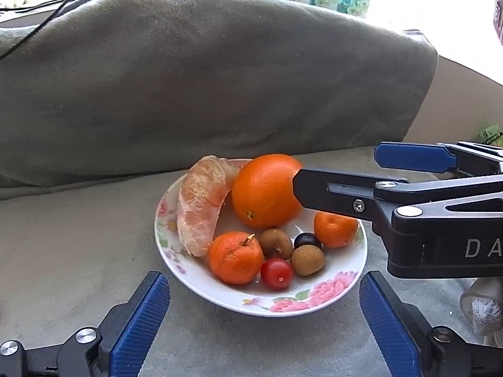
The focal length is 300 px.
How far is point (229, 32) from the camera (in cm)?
24.9
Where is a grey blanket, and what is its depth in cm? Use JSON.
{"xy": [140, 81], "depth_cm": 23.3}
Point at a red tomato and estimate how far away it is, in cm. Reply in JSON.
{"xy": [276, 272], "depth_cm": 21.6}
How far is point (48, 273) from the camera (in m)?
0.193
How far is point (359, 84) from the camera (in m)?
0.361
